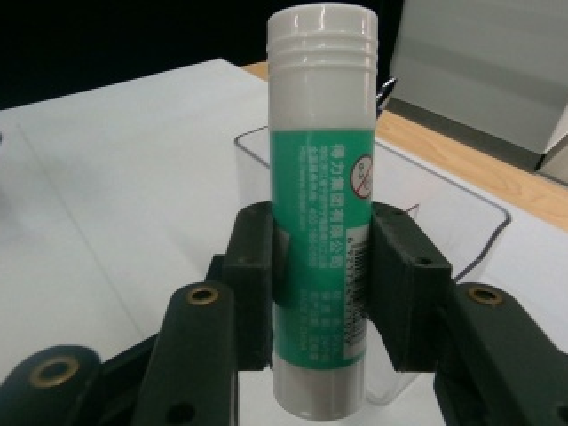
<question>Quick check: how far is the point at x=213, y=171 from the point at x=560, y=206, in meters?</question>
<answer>0.328</answer>
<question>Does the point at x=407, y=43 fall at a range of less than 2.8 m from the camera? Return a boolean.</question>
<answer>True</answer>
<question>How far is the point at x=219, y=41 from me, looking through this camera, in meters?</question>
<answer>1.124</answer>
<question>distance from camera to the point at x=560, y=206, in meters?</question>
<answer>0.361</answer>
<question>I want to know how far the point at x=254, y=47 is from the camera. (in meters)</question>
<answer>1.230</answer>
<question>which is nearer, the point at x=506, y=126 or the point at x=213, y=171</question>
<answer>point at x=213, y=171</answer>
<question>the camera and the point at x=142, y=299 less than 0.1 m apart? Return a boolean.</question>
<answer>False</answer>
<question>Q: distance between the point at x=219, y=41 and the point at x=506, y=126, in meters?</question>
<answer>1.154</answer>
